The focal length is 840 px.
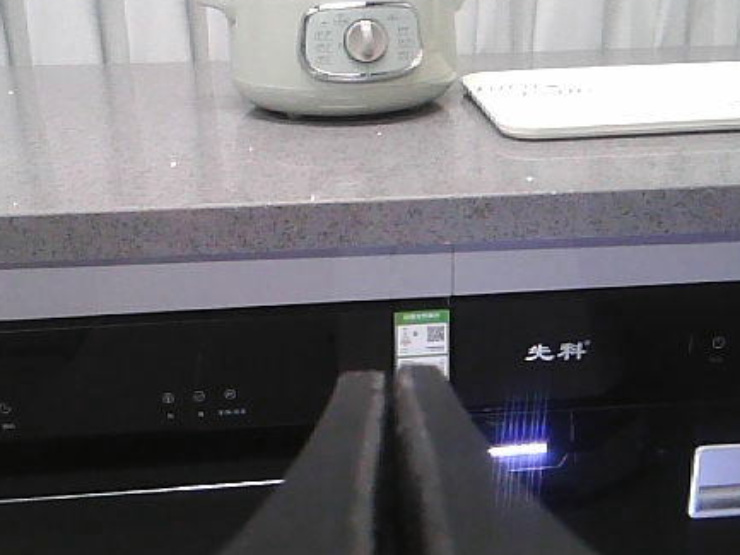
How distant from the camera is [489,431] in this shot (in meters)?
0.730

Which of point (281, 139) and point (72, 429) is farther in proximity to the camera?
point (281, 139)

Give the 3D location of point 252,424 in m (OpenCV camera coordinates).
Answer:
(-0.097, 0.120, 0.711)

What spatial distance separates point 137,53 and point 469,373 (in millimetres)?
753

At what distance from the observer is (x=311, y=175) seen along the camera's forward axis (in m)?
0.685

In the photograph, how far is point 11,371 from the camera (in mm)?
674

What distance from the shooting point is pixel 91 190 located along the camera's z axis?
0.667m

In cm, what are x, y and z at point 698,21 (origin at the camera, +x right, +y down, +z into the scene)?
(48.4, -37.8, 122.5)

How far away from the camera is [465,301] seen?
2.228 ft

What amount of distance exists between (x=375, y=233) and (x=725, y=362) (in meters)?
0.320

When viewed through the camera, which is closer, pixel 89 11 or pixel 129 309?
pixel 129 309

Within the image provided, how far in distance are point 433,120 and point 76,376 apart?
40.7 cm

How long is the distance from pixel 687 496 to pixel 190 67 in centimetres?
81.1

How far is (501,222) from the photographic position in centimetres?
63.9

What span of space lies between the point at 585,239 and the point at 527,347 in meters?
0.105

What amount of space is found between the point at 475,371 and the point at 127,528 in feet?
1.039

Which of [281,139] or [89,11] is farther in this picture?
[89,11]

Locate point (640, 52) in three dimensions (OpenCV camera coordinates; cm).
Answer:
(38.6, -32.3, 119.1)

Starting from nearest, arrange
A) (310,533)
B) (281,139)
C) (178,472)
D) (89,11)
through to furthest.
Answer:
(310,533), (178,472), (281,139), (89,11)

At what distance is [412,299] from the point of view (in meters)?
0.676

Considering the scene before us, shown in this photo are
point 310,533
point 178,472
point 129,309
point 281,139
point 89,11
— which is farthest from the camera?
point 89,11

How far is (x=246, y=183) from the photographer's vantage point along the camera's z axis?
670 millimetres

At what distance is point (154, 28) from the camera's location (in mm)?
1181
